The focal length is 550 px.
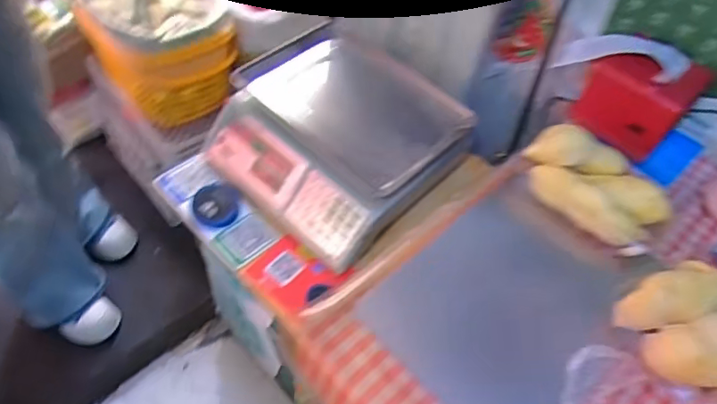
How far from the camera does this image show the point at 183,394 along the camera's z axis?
52.28 inches

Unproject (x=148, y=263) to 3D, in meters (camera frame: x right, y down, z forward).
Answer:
(-0.560, 0.164, 1.461)

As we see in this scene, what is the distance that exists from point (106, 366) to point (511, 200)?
1.058 m

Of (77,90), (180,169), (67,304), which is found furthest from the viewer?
(77,90)

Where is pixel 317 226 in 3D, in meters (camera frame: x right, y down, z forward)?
(-0.061, 0.036, 0.826)

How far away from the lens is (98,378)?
132.0 centimetres

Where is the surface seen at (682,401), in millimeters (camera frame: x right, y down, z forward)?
(343, 211, 578)

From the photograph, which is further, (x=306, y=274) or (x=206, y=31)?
(x=206, y=31)

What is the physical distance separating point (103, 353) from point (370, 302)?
0.807 meters

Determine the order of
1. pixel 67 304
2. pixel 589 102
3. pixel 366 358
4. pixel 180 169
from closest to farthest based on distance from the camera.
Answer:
pixel 366 358 → pixel 589 102 → pixel 180 169 → pixel 67 304

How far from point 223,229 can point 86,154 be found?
1032mm

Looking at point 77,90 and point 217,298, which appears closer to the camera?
point 217,298

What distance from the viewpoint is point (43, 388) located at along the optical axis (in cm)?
126.9

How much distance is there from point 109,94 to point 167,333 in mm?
681

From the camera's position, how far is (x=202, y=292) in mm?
1471

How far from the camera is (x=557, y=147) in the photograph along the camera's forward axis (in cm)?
69.1

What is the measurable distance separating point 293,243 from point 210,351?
27.47 inches

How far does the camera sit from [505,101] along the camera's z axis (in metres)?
0.996

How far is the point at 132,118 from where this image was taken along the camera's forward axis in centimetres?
136.6

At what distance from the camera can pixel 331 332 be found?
1.924ft

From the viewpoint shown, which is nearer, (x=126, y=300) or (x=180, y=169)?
(x=180, y=169)

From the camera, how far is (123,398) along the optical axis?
4.351ft

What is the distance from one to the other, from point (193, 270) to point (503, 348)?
90.9cm
